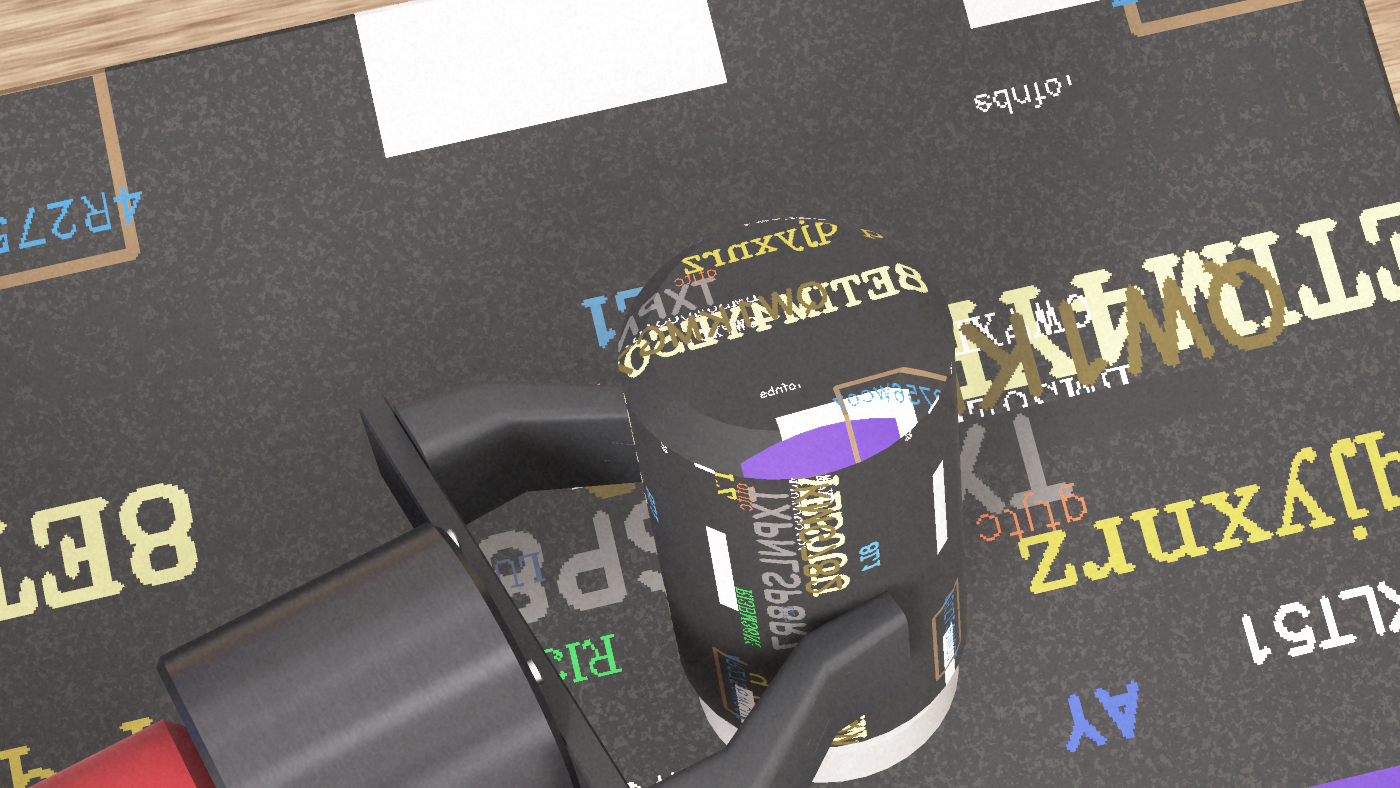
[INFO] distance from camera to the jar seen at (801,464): 0.448 m.
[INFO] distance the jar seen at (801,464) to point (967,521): 0.176 m.
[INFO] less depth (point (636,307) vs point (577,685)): Point (636,307).
